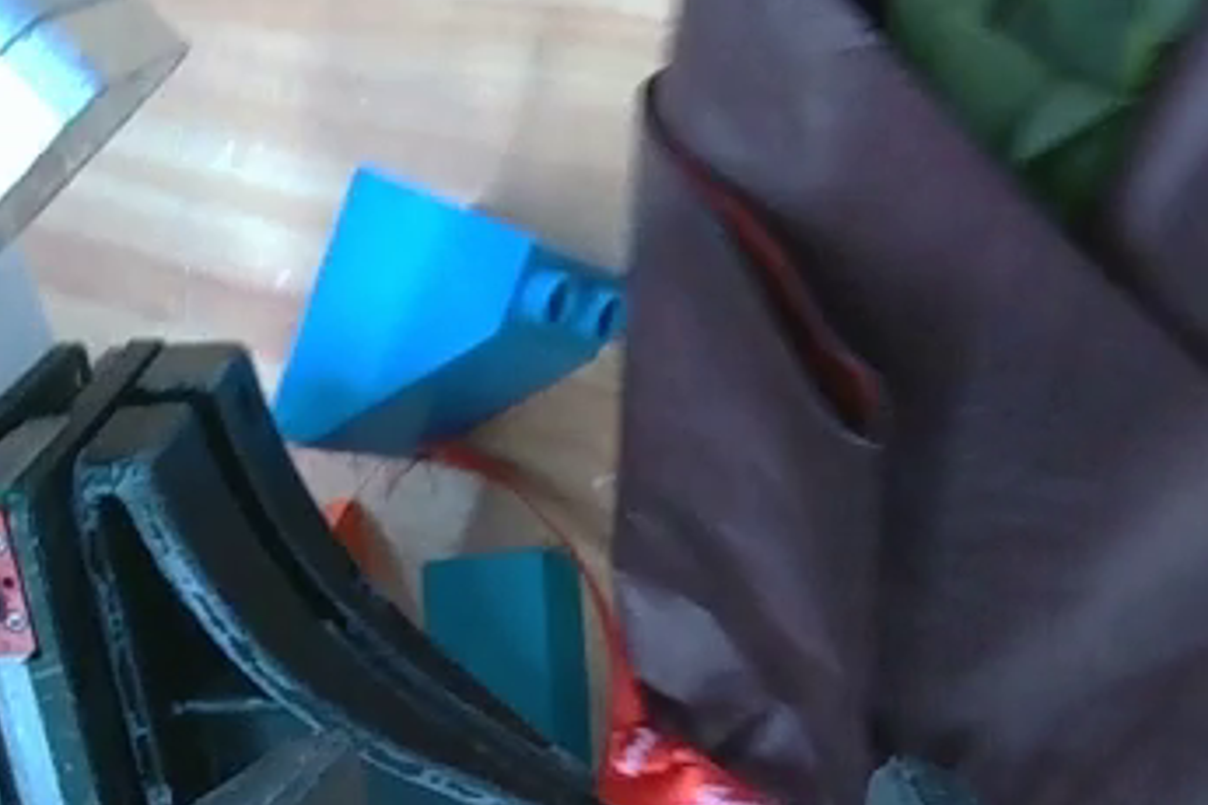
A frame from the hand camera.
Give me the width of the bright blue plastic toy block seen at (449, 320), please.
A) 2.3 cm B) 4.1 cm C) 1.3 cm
B) 4.1 cm
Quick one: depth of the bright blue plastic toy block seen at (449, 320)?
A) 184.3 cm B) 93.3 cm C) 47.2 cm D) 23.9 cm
D) 23.9 cm
